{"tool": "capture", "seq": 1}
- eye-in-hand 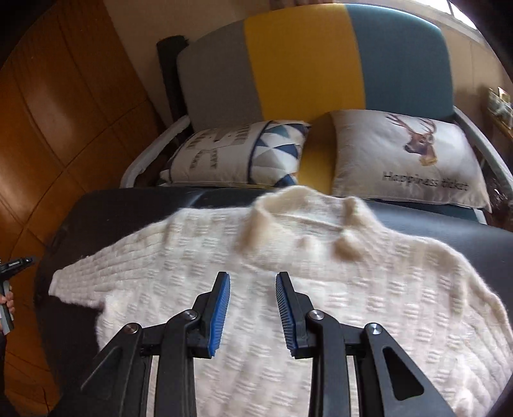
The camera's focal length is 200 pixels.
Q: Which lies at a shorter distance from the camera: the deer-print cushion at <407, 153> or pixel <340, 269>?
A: pixel <340, 269>
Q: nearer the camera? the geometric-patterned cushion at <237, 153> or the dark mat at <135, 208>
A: the dark mat
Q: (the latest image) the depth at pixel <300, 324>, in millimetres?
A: about 74 millimeters
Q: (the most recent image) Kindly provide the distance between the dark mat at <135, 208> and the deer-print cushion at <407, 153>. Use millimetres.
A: about 669 millimeters
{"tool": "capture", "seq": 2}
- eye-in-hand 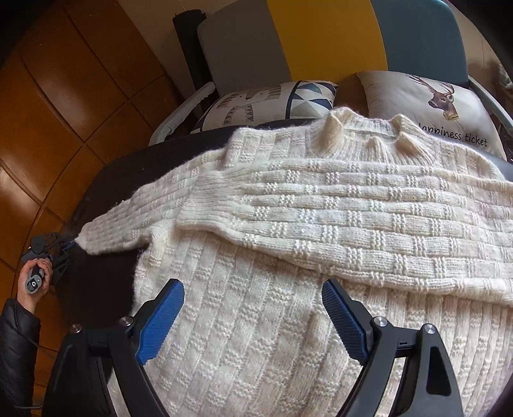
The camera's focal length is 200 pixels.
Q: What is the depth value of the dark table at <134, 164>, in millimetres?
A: about 481 millimeters
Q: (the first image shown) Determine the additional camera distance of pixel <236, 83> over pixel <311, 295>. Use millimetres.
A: about 454 millimeters
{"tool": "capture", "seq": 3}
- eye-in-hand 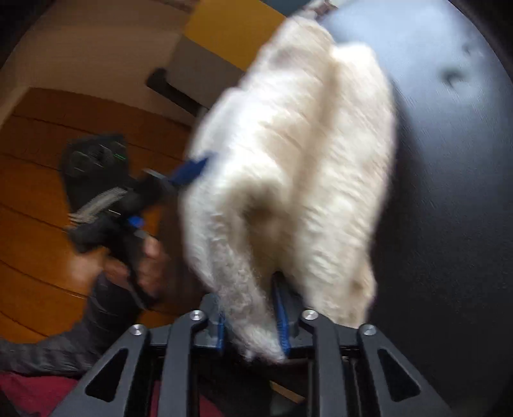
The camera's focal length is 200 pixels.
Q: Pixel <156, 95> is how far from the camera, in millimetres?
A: about 1255 millimeters
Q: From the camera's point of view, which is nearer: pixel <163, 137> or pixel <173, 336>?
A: pixel <173, 336>
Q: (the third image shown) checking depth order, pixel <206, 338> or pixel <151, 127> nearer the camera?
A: pixel <206, 338>
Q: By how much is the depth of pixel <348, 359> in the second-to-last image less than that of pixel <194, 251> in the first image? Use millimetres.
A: 137 millimeters
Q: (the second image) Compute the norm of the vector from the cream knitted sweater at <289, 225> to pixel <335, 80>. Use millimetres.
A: about 708 millimeters
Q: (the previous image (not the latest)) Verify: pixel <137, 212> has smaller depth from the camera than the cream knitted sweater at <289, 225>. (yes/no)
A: no
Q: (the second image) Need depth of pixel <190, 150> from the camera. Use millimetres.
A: about 361 millimeters
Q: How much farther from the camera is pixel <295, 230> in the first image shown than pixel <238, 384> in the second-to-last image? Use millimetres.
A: 103 millimeters
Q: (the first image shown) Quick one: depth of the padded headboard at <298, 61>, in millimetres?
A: about 476 millimeters
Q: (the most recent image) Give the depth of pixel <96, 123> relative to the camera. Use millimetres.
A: about 1097 millimeters
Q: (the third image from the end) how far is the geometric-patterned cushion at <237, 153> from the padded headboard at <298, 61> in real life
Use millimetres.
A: about 398 millimeters
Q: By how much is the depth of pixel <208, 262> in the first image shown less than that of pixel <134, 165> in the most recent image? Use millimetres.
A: 1065 millimeters
